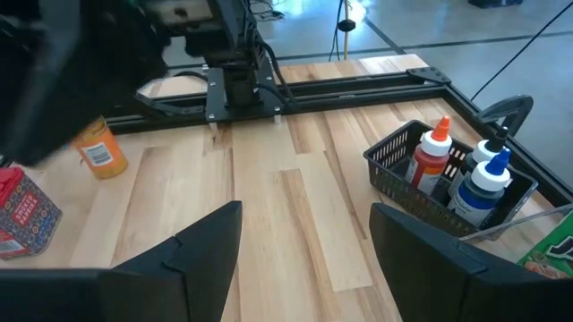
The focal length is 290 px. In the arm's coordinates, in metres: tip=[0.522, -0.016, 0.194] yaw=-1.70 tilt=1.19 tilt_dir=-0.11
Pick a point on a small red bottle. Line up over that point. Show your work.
Small red bottle: pixel (431, 156)
Where the gripper would land: below the image
Offset right in the image ≈ 0.137 m
Offset up in the image ≈ 0.159 m
Image right, in the arm's axes = (cos(yaw), sin(yaw)) = (cos(-1.70), sin(-1.70)) = (-0.129, -0.992)
Image up, in the arm's axes = (-sin(yaw), cos(yaw)) = (0.992, -0.129)
Move = offset right × image right + offset up × image up = 0.137 × (-0.129, -0.992) + 0.159 × (0.992, -0.129) = (0.140, -0.156) m
Goal = tip + move = (0.522, -0.016) + (0.140, -0.156) = (0.662, -0.172) m
Length of the move = √(0.140² + (-0.156)²) = 0.210 m
Already lined up (within 0.02 m)? 0.210 ≥ 0.02, so no
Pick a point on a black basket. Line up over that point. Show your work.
Black basket: pixel (389, 156)
Where the gripper would land: below the image
Offset right in the image ≈ 0.121 m
Offset up in the image ≈ 0.224 m
Image right, in the arm's axes = (cos(yaw), sin(yaw)) = (cos(-1.70), sin(-1.70)) = (-0.129, -0.992)
Image up, in the arm's axes = (-sin(yaw), cos(yaw)) = (0.992, -0.129)
Move = offset right × image right + offset up × image up = 0.121 × (-0.129, -0.992) + 0.224 × (0.992, -0.129) = (0.207, -0.149) m
Goal = tip + move = (0.522, -0.016) + (0.207, -0.149) = (0.729, -0.165) m
Length of the move = √(0.207² + (-0.149)²) = 0.255 m
Already lined up (within 0.02 m)? 0.255 ≥ 0.02, so no
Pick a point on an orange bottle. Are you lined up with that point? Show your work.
Orange bottle: pixel (96, 146)
Where the gripper would land: below the image
Offset right in the image ≈ -0.259 m
Offset up in the image ≈ 0.219 m
Image right, in the arm's axes = (cos(yaw), sin(yaw)) = (cos(-1.70), sin(-1.70)) = (-0.129, -0.992)
Image up, in the arm's axes = (-sin(yaw), cos(yaw)) = (0.992, -0.129)
Move = offset right × image right + offset up × image up = -0.259 × (-0.129, -0.992) + 0.219 × (0.992, -0.129) = (0.251, 0.229) m
Goal = tip + move = (0.522, -0.016) + (0.251, 0.229) = (0.773, 0.213) m
Length of the move = √(0.251² + 0.229²) = 0.340 m
Lined up (within 0.02 m)? 0.340 ≥ 0.02, so no
